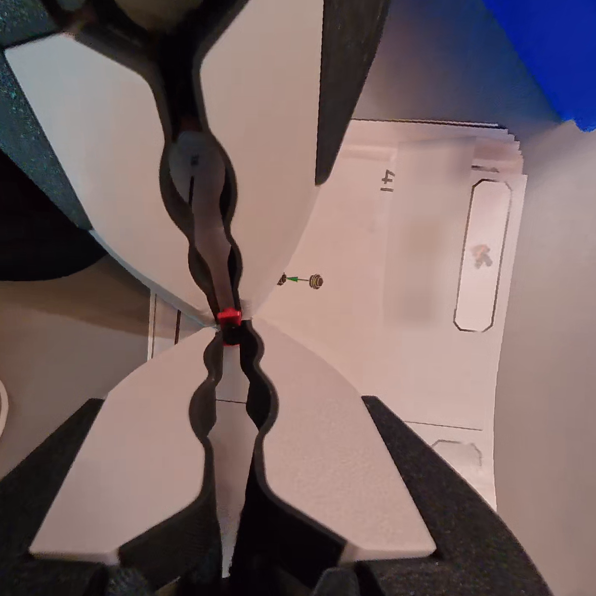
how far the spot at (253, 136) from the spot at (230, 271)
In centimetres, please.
Roughly 4 centimetres in a straight line.
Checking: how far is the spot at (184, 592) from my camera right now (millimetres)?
132 millimetres.
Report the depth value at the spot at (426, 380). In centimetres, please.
Estimated at 16 centimetres.
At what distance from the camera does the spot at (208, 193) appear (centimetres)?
Somewhere near 16 centimetres.
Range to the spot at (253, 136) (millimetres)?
About 102 millimetres from the camera.
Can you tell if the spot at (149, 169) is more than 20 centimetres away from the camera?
no
